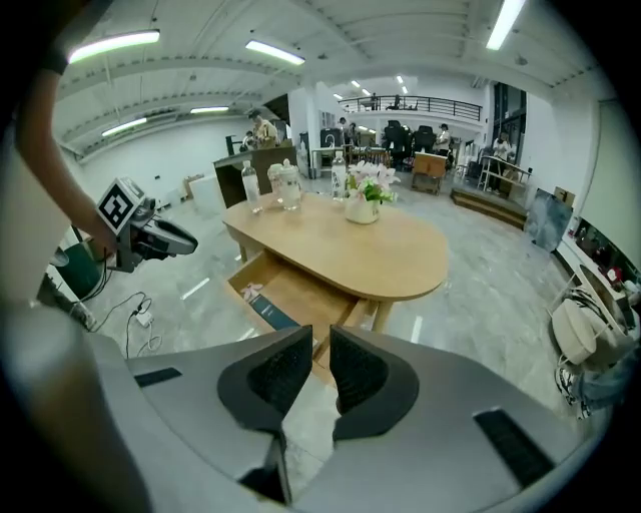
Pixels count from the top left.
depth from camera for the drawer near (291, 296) I'd say 39.5 centimeters.
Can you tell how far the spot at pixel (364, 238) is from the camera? That's 40.4 centimeters.
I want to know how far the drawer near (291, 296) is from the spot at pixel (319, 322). My estimate is 10.9 centimeters.
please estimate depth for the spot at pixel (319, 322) It's 32.8 centimeters away.
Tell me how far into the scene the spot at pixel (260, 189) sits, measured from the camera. 106.8 centimeters.
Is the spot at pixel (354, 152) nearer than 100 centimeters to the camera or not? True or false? false
